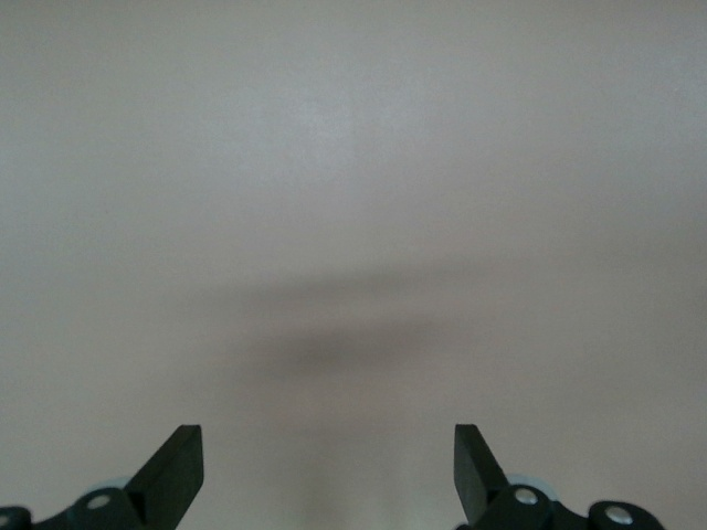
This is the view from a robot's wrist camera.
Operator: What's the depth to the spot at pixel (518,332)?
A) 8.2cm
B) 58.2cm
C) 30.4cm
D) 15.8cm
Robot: B
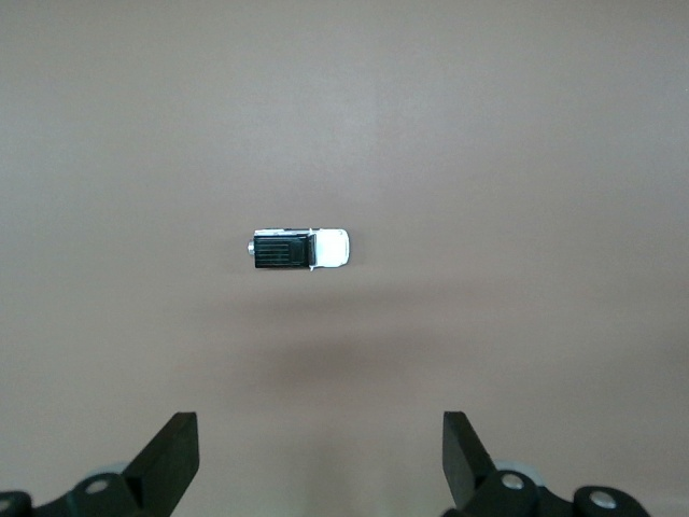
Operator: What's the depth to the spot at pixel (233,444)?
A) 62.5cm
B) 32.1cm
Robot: A
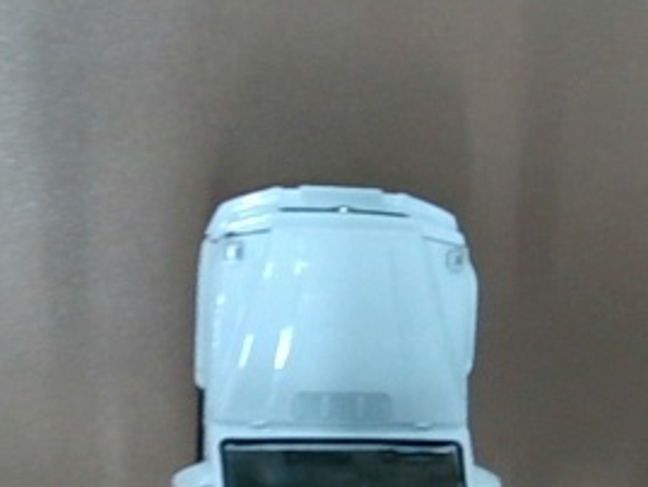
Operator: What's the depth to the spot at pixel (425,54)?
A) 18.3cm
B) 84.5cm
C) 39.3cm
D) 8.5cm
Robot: A
